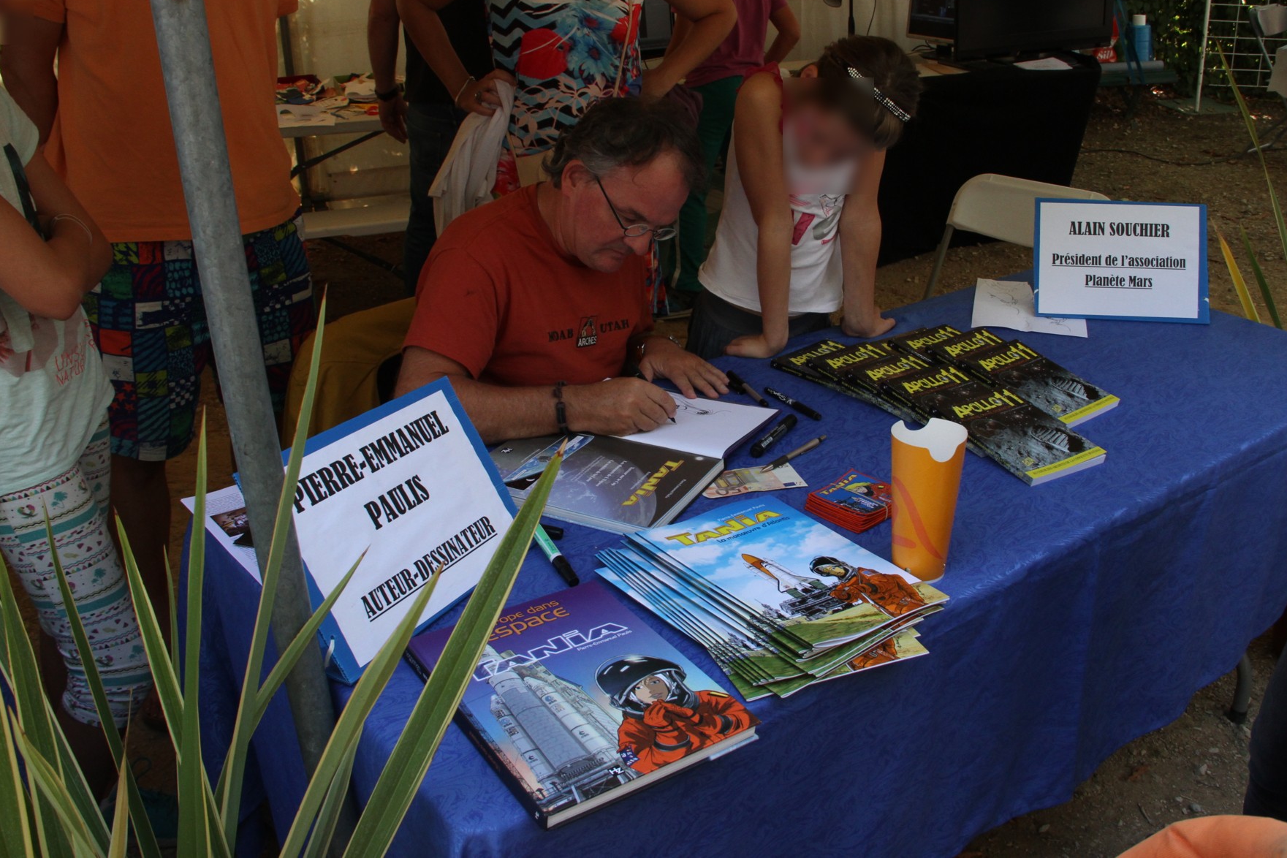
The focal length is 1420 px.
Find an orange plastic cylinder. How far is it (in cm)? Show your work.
Location: (924, 494)
Endpoints: (919, 576), (933, 418)
Apparent size = sqrt((933 - 919)**2 + (576 - 418)**2) = 159 px
Physical size ~ 18.1 cm
Depth = focal length * physical size / apparent size = 1420 * 18.1 / 159 = 161.6 cm
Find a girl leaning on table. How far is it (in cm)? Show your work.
Location: (805, 200)
Endpoints: (749, 355), (863, 36)
Apparent size = sqrt((863 - 749)**2 + (355 - 36)**2) = 339 px
Physical size ~ 56.2 cm
Depth = focal length * physical size / apparent size = 1420 * 56.2 / 339 = 235.4 cm
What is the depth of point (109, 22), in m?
1.996
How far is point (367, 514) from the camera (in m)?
1.570
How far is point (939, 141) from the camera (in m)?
4.575
